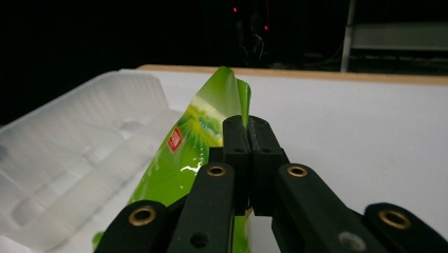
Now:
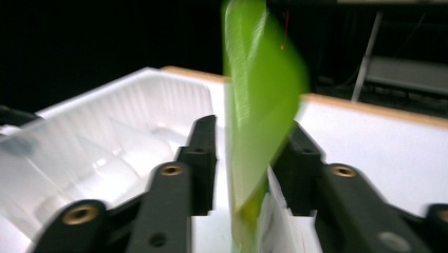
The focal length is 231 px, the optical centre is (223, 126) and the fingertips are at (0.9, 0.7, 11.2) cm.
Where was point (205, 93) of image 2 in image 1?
[156, 83]
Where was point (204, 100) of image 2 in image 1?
[157, 90]
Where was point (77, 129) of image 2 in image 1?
[43, 135]
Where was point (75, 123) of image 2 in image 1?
[40, 130]
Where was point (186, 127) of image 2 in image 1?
[149, 118]
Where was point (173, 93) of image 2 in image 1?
[131, 88]
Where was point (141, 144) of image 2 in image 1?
[109, 142]
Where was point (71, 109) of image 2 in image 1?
[33, 116]
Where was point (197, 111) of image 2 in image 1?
[154, 102]
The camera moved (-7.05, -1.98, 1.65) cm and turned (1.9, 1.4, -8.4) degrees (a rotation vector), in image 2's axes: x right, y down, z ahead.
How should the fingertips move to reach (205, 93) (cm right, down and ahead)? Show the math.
Match in image 1: (156, 83)
Lens distortion: small
Corrected for the turn = (156, 83) rotated by (-1.9, -1.4, 8.4) degrees = (157, 81)
Disparity in x = 157 - 205 = -48 px
Pixels from centre = 157 - 223 = -66 px
Depth = (focal length · move right - pixels from centre · move ahead) / disparity = (231 · (-7.05) - (-66) · 1.65) / (-48) = (-1628.55 - (-108.9)) / (-48) = -1519.65 / (-48) = 31.7 cm
Right of the camera = (x - centre x) · depth / focal length = (205 - 223) · 31.7 / 231 = -2.5 cm
Down from the camera = (y - centre y) · depth / focal length = (93 - 126) · 31.7 / 231 = -4.5 cm
Offset = (right, down, depth) - fingertips = (-2.5, -4.5, 31.7) - (0.9, 0.7, 11.2) = (-3.4, -5.2, 20.5) cm
Between the fingers? no
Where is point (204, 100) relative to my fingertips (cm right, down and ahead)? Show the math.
Match in image 1: (157, 90)
Lens distortion: small
Corrected for the turn = (157, 90) rotated by (-1.9, -1.4, 8.4) degrees = (157, 88)
Disparity in x = 157 - 204 = -47 px
Pixels from centre = 157 - 223 = -66 px
Depth = (focal length · move right - pixels from centre · move ahead) / disparity = (231 · (-7.05) - (-66) · 1.65) / (-47) = (-1628.55 - (-108.9)) / (-47) = -1519.65 / (-47) = 32.3 cm
Right of the camera = (x - centre x) · depth / focal length = (204 - 223) · 32.3 / 231 = -2.7 cm
Down from the camera = (y - centre y) · depth / focal length = (100 - 126) · 32.3 / 231 = -3.6 cm
Offset = (right, down, depth) - fingertips = (-2.7, -3.6, 32.3) - (0.9, 0.7, 11.2) = (-3.6, -4.3, 21.1) cm
Between the fingers? no
